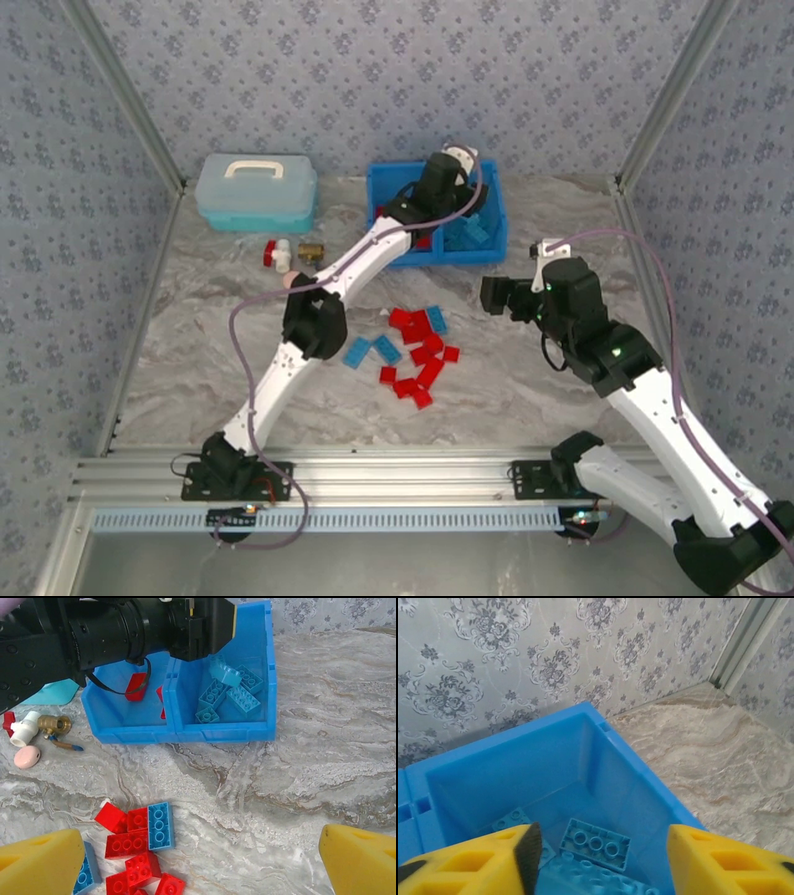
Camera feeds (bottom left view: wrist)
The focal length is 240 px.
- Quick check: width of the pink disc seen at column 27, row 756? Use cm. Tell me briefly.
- Approximately 4.9 centimeters.
